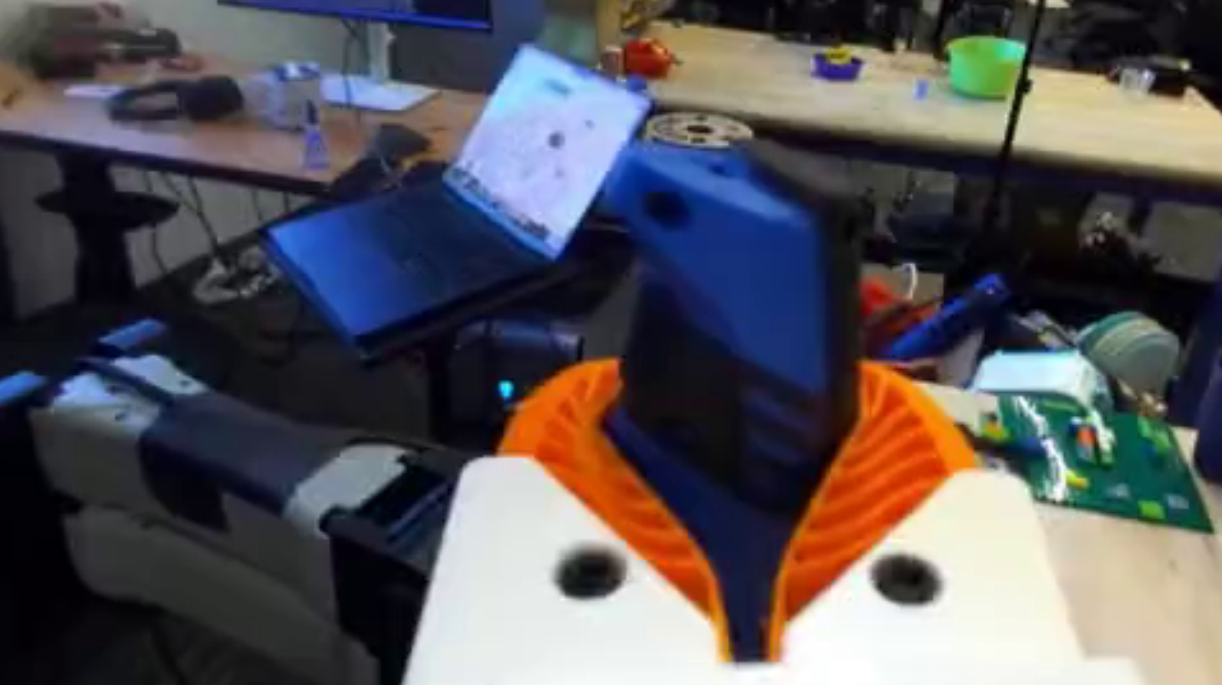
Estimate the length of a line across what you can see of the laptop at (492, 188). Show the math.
True size ~ 41.5 cm
Opposite edges: (320, 314), (627, 92)
Size in the image = sqrt((627 - 320)**2 + (314 - 92)**2) = 379 px
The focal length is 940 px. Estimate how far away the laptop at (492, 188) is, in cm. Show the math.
Distance from the camera = focal length * true size / size in the image = 940 * 41.5 / 379 = 102.9 cm
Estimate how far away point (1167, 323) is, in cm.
221.8
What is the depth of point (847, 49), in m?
2.789
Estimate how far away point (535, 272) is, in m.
1.047
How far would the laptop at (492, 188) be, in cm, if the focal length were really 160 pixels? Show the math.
Distance from the camera = focal length * true size / size in the image = 160 * 41.5 / 379 = 17.5 cm
